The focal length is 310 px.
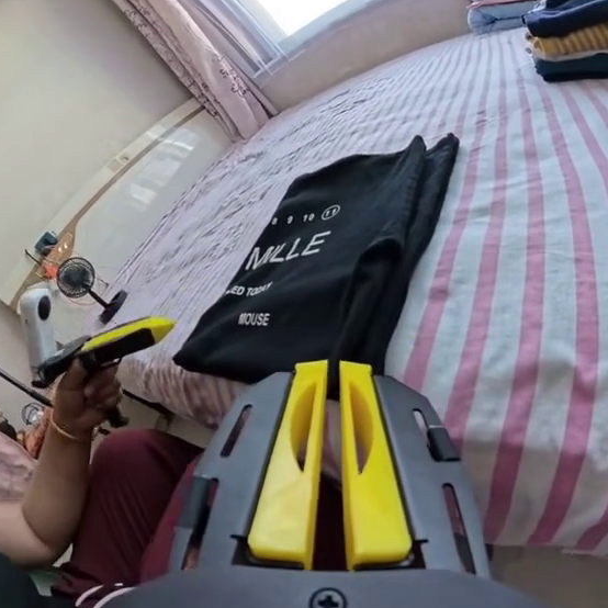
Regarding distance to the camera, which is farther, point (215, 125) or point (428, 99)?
point (215, 125)

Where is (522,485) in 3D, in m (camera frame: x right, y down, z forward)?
(0.188, 0.146, 0.188)

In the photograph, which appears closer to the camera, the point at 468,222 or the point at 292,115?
the point at 468,222

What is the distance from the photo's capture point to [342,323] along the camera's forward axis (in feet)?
1.156

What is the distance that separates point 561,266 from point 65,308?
2.881m

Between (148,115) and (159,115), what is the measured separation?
120 millimetres

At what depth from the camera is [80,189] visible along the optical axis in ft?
7.572

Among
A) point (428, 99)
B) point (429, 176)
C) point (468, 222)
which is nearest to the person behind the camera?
point (468, 222)

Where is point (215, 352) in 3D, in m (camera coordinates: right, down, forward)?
(-0.147, 0.077, 0.497)

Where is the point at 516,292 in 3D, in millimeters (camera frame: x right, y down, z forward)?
(214, -20, 270)

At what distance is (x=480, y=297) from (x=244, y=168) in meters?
2.052

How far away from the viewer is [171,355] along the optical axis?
2.394ft

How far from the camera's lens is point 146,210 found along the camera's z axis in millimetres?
2693

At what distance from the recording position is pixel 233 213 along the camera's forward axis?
4.442 ft

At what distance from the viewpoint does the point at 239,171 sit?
6.674ft

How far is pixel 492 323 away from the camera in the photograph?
26.8 centimetres

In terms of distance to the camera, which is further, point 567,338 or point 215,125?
point 215,125

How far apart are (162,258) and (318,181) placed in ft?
4.359

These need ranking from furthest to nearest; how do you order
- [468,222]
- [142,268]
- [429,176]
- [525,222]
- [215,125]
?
1. [215,125]
2. [142,268]
3. [429,176]
4. [468,222]
5. [525,222]

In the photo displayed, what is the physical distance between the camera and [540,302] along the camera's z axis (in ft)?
0.803

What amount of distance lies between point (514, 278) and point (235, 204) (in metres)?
1.354

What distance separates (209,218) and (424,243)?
1410mm

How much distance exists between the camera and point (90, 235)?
233.5 cm
